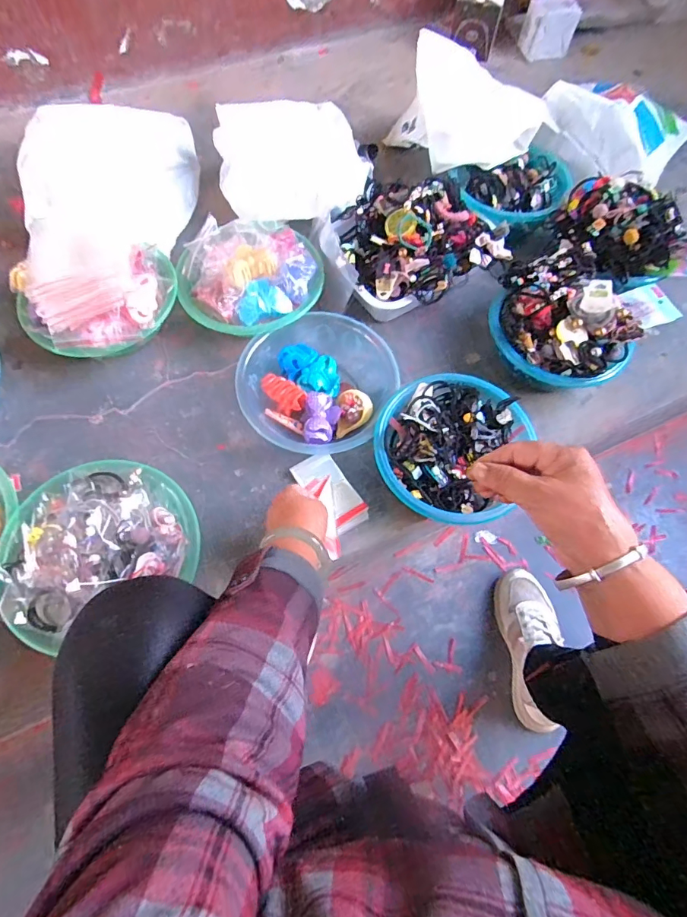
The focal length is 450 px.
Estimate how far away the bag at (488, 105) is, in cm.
82.4
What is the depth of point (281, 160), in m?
0.81
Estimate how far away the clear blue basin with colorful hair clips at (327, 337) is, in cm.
71.3
